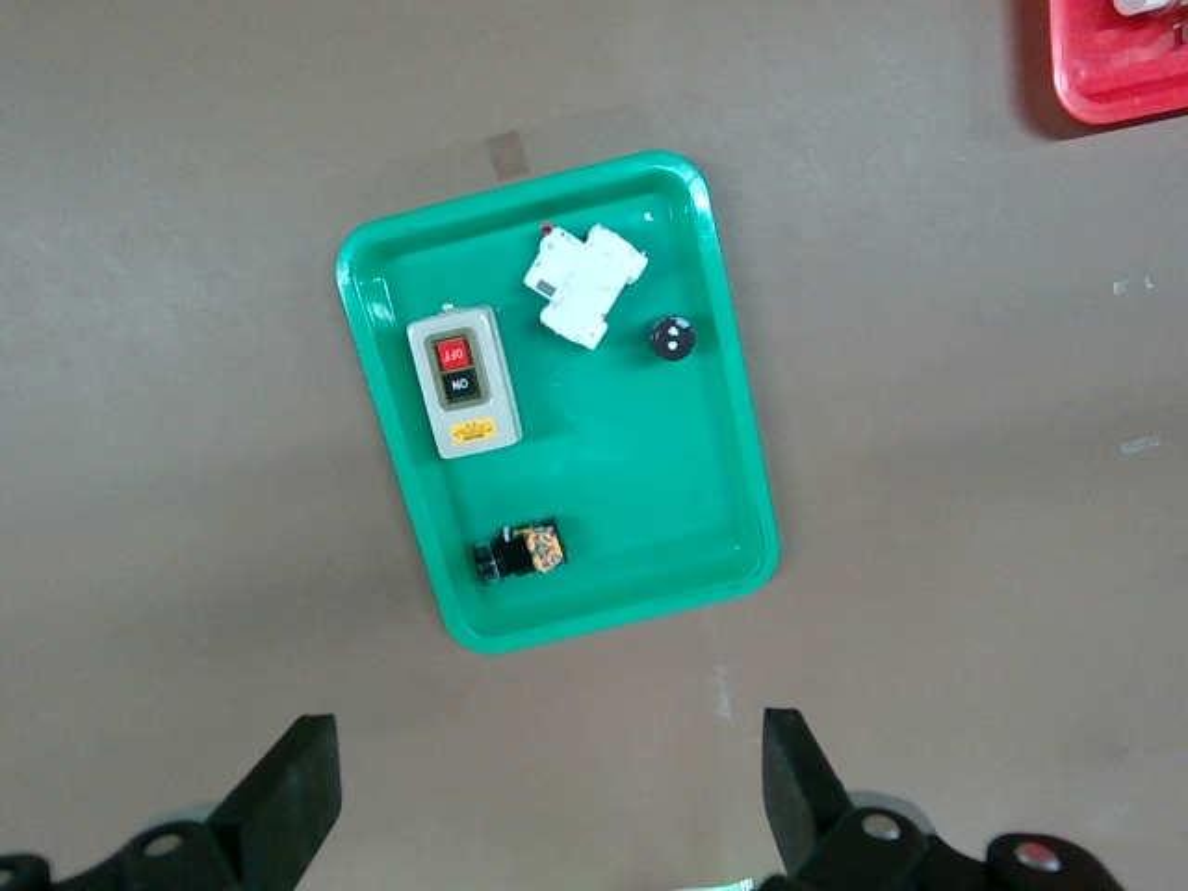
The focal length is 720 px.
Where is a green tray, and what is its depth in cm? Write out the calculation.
Pixel: (637, 453)
Endpoints: (510, 185), (617, 623)
Span in the image = √((617 − 510)² + (623 − 185)²) = 451 px
Physical span ≈ 33.4 cm
Distance from the camera = focal length × physical span / span in the image = 720 × 33.4 / 451 = 53.3 cm
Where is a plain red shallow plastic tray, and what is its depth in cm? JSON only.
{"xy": [1120, 69], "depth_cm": 50.0}
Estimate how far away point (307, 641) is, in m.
0.59
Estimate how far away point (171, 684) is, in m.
0.59
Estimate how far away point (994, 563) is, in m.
0.58
